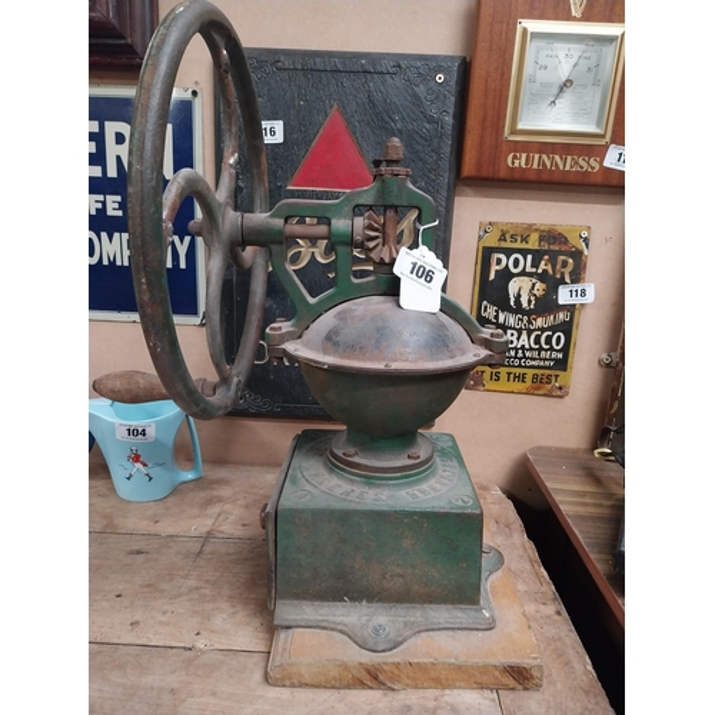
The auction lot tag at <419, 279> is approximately 1.7 in in width.
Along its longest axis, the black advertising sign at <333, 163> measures 17.8 in.
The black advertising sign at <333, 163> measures 10.2 in across.
